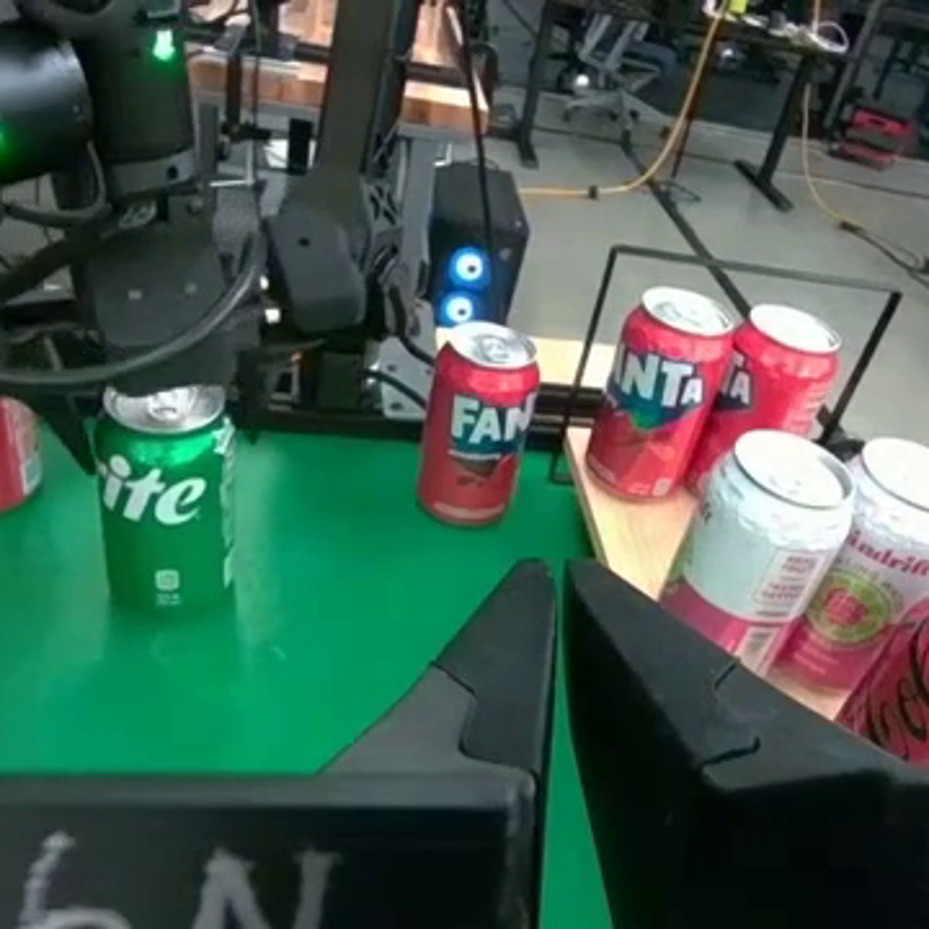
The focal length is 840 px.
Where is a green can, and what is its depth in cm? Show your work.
Position in the image: (163, 429)
Edge pixels: (99, 499), (230, 499)
Apparent size = 230 - 99 = 131 px
True size ~ 6.0 cm
Depth = focal length * true size / apparent size = 840 * 6.0 / 131 = 38.5 cm
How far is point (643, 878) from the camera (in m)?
0.074
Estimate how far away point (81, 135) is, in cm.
27.6
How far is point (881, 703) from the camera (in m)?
0.323
